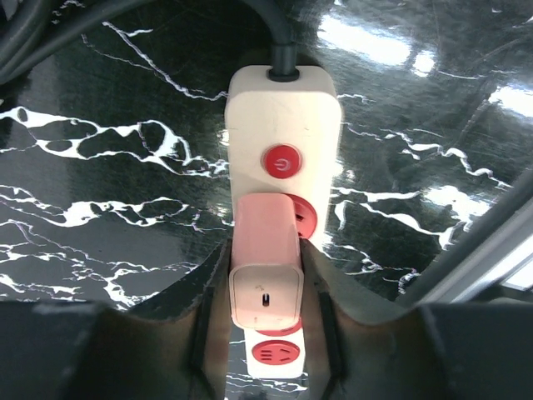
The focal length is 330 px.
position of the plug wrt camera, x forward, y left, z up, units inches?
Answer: (4.7, 0.1, -0.9)
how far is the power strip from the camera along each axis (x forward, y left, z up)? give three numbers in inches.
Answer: (4.8, -0.2, 1.5)
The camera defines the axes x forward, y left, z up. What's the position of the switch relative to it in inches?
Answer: (5.4, -0.2, 0.7)
